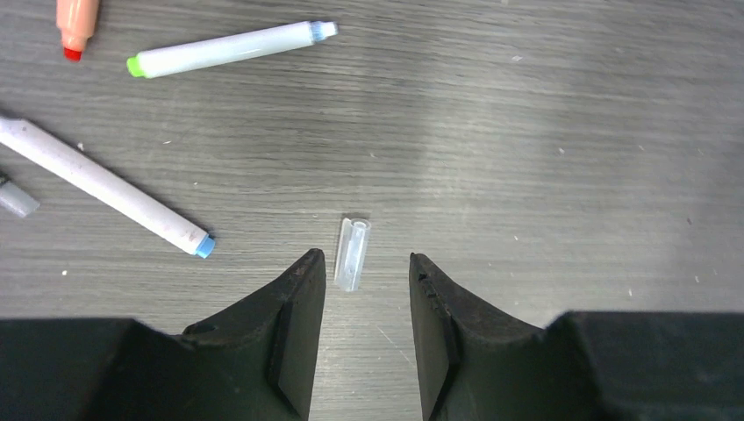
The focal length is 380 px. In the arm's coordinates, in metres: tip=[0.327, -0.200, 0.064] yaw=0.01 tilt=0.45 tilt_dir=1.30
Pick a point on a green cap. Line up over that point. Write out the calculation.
Green cap: pixel (132, 61)
Going straight down, the gripper lands at: (354, 207)
Offset right in the picture ≈ -0.085 m
Offset up in the picture ≈ 0.070 m
Picture right, in the arm's axes = (cos(yaw), sin(yaw)) = (cos(0.01), sin(0.01)) = (1.000, 0.010)
Picture up, in the arm's axes = (-sin(yaw), cos(yaw)) = (-0.010, 1.000)
Move = offset right × picture right + offset up × picture up = -0.085 × (1.000, 0.010) + 0.070 × (-0.010, 1.000) = (-0.086, 0.069) m
Goal = tip + move = (0.327, -0.200) + (-0.086, 0.069) = (0.241, -0.131) m
Distance to move = √((-0.086)² + 0.069²) = 0.110 m
Already lined up (within 0.02 m)? 0.110 ≥ 0.02, so no
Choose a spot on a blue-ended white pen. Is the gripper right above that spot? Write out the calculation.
Blue-ended white pen: pixel (168, 60)
Going straight down, the gripper lands at: (354, 207)
Offset right in the picture ≈ -0.072 m
Offset up in the picture ≈ 0.071 m
Picture right, in the arm's axes = (cos(yaw), sin(yaw)) = (cos(0.01), sin(0.01)) = (1.000, 0.010)
Picture up, in the arm's axes = (-sin(yaw), cos(yaw)) = (-0.010, 1.000)
Move = offset right × picture right + offset up × picture up = -0.072 × (1.000, 0.010) + 0.071 × (-0.010, 1.000) = (-0.073, 0.070) m
Goal = tip + move = (0.327, -0.200) + (-0.073, 0.070) = (0.254, -0.130) m
Distance to move = √((-0.073)² + 0.070²) = 0.101 m
Lined up (within 0.02 m)? 0.101 ≥ 0.02, so no
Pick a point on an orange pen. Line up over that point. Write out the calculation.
Orange pen: pixel (73, 17)
Going straight down, the gripper lands at: (354, 207)
Offset right in the picture ≈ -0.101 m
Offset up in the picture ≈ 0.085 m
Picture right, in the arm's axes = (cos(yaw), sin(yaw)) = (cos(0.01), sin(0.01)) = (1.000, 0.010)
Picture up, in the arm's axes = (-sin(yaw), cos(yaw)) = (-0.010, 1.000)
Move = offset right × picture right + offset up × picture up = -0.101 × (1.000, 0.010) + 0.085 × (-0.010, 1.000) = (-0.102, 0.084) m
Goal = tip + move = (0.327, -0.200) + (-0.102, 0.084) = (0.225, -0.116) m
Distance to move = √((-0.102)² + 0.084²) = 0.132 m
Already lined up (within 0.02 m)? 0.132 ≥ 0.02, so no
